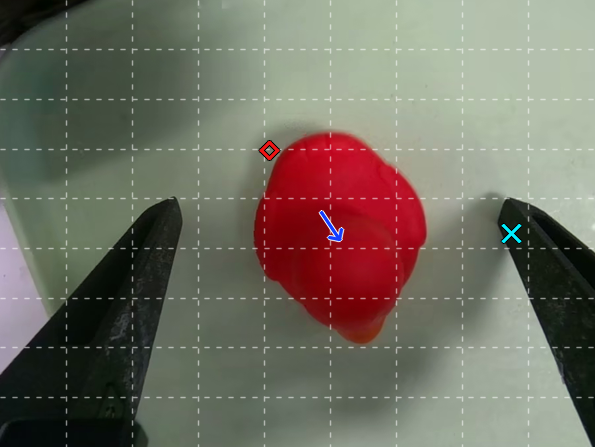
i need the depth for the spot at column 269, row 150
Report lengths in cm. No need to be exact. 13 cm
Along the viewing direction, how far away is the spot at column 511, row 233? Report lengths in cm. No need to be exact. 12 cm
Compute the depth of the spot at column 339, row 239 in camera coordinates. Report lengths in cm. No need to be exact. 10 cm
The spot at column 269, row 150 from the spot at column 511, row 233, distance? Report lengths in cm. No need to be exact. 7 cm
